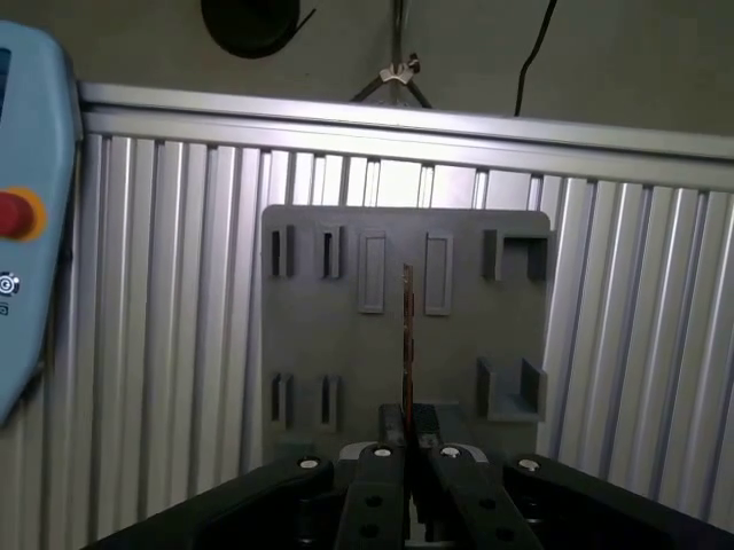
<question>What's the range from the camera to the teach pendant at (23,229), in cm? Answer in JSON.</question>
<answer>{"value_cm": 29.7}</answer>
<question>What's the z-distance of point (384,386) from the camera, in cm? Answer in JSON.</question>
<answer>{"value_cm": 33.3}</answer>
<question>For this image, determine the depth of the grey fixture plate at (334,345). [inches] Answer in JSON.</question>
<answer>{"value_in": 13.1}</answer>
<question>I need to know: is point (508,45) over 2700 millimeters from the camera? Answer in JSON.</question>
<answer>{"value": false}</answer>
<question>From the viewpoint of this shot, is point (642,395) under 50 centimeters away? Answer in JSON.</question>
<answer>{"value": true}</answer>
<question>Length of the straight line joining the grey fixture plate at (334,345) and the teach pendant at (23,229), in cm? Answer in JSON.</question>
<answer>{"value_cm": 22.2}</answer>
